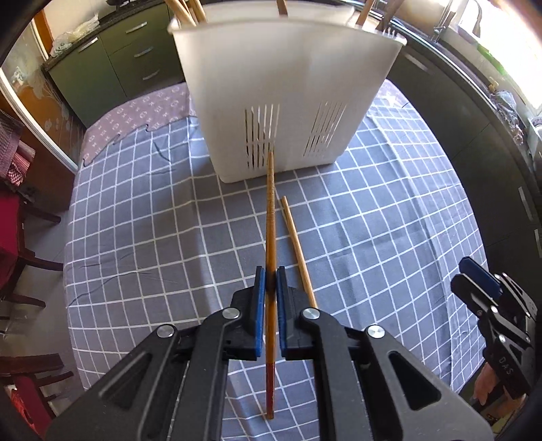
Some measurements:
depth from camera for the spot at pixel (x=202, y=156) 21.5cm
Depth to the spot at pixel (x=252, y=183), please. 20.7cm
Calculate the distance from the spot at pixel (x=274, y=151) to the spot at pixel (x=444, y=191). 26.0cm
